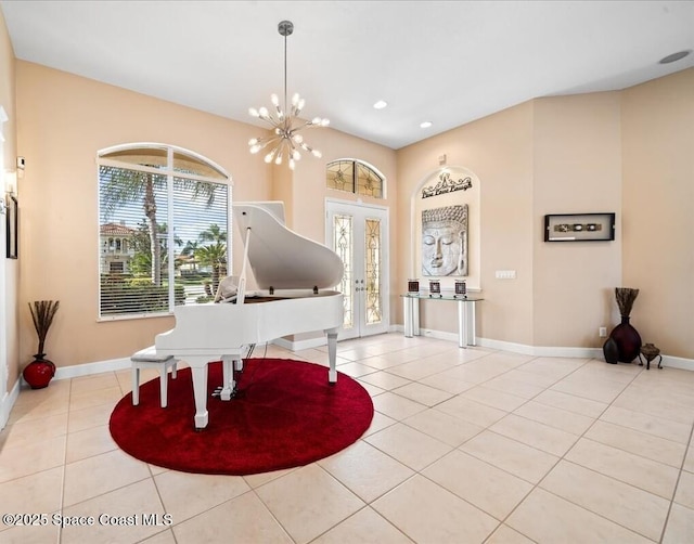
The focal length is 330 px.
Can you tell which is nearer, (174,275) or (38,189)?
(38,189)

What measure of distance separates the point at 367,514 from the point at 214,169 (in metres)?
4.78

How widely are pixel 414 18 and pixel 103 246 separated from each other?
4.26 meters

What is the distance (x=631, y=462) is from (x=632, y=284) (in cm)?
319

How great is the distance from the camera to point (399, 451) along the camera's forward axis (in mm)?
2246

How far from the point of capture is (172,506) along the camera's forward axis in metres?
1.73

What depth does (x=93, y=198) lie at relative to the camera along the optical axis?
13.0 feet

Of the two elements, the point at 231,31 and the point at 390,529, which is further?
the point at 231,31

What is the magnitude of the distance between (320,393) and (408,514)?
1.70m

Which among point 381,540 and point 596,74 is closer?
point 381,540

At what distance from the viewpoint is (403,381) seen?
11.8 ft

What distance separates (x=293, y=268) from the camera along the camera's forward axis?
3352mm

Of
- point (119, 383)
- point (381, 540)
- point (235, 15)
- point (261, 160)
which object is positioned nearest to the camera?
point (381, 540)

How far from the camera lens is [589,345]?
452 centimetres

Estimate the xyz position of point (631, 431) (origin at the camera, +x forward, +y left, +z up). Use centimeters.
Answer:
(248, -215, -121)

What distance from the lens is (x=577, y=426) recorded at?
2576mm

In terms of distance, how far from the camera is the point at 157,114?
4406mm

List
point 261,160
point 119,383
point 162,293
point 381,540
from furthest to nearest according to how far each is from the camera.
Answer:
point 261,160 → point 162,293 → point 119,383 → point 381,540

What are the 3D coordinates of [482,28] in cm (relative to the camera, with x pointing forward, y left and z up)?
(318, -130, 235)

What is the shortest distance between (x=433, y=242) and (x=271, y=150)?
3177 mm

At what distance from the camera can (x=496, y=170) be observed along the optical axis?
16.5ft

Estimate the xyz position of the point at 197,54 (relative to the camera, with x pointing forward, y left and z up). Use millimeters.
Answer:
(3520, 1593, 2324)

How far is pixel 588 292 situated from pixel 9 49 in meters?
7.16
